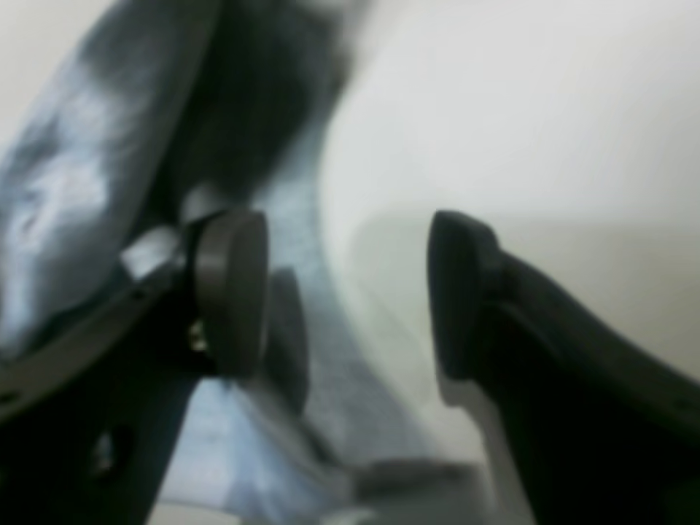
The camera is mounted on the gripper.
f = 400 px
Guess how far the point at x=520, y=35 is from the lens.
Answer: 11.7 centimetres
Work out which of the point at x=555, y=57 and the point at x=298, y=286 is closer to the camera.
Answer: the point at x=555, y=57
the depth at the point at x=317, y=344?
Answer: 13.7 centimetres
What's the camera's distance to the point at x=348, y=437?
Answer: 13.1 centimetres
the camera and the point at x=415, y=85 less than 24 centimetres apart?
Answer: yes
Along the viewing direction, how far away is the point at x=447, y=39?
Answer: 12.5 centimetres
